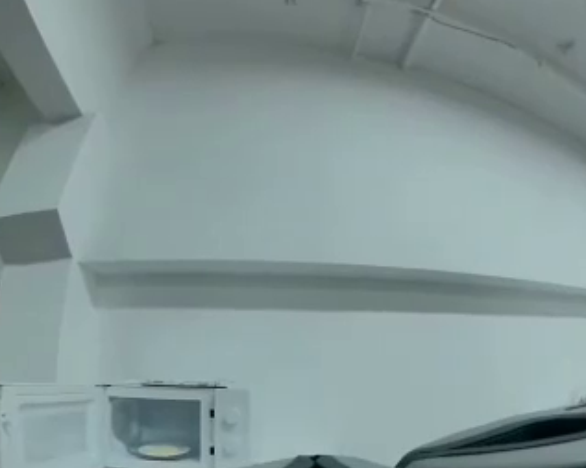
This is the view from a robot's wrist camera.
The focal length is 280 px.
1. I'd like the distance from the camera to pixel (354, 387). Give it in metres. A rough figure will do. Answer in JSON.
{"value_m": 1.00}
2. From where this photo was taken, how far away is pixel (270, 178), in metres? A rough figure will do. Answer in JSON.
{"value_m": 1.28}
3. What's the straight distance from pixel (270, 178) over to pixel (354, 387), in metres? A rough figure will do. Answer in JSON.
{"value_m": 0.98}
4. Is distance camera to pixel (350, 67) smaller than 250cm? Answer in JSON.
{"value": true}
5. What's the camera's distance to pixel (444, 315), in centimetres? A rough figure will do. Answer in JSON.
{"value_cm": 120}
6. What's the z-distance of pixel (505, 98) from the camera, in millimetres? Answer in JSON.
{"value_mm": 2066}
